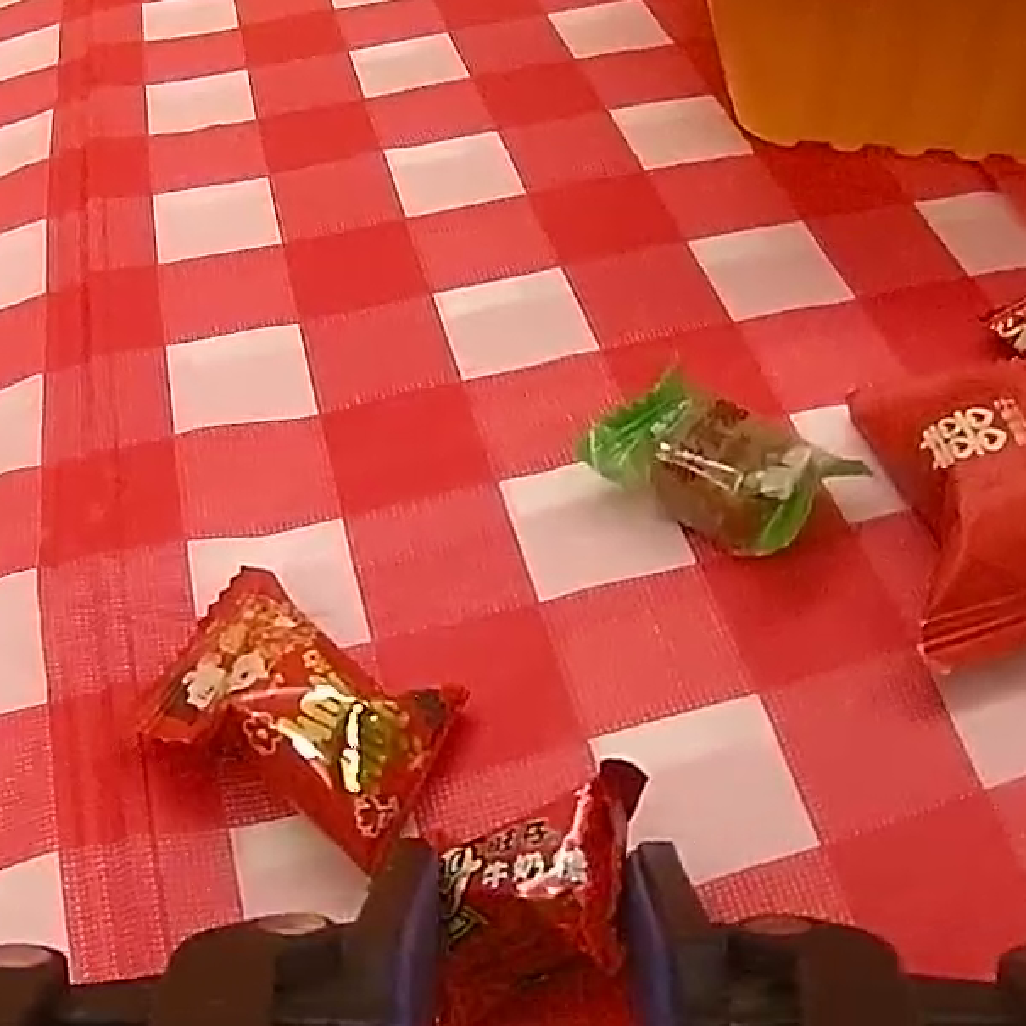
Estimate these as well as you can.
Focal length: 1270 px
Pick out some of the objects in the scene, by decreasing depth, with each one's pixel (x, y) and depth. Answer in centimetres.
green wrapped candy: [735, 477]; 20.7 cm
red snack packet: [356, 758]; 17.6 cm

